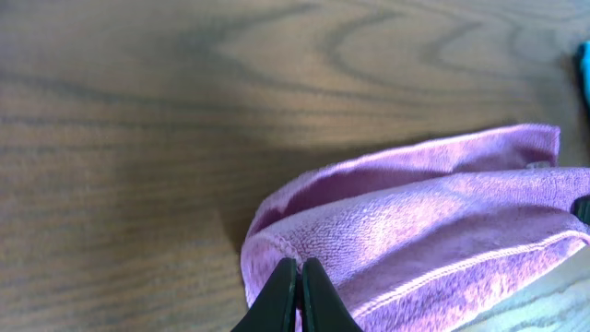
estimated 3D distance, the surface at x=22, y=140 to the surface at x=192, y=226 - 0.084 meters
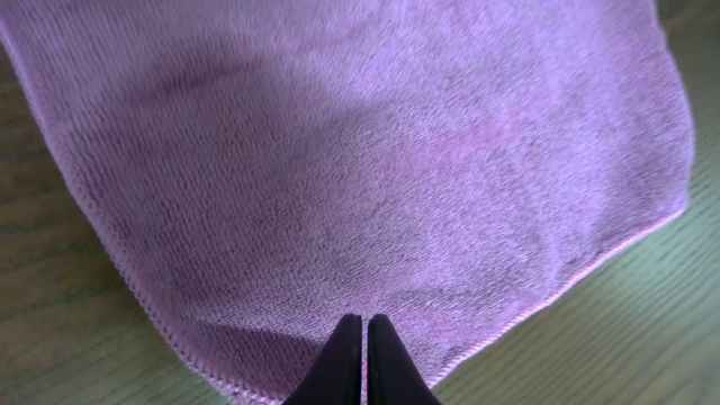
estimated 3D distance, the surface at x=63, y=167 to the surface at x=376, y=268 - 0.110 meters
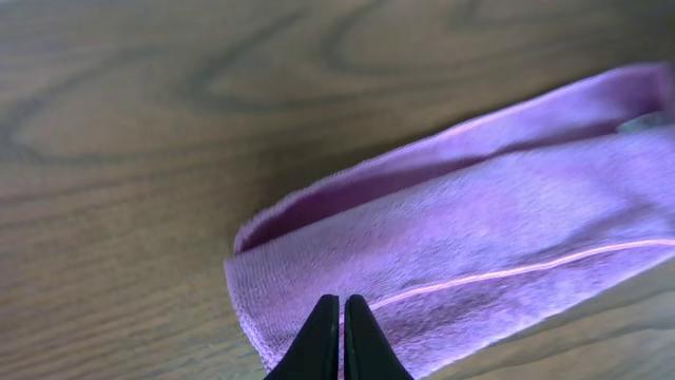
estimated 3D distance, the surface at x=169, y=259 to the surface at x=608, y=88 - 0.305 meters
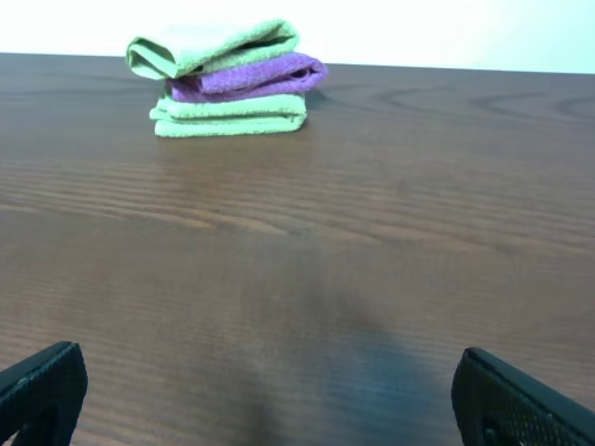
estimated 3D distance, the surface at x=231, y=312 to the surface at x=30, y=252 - 0.172 meters
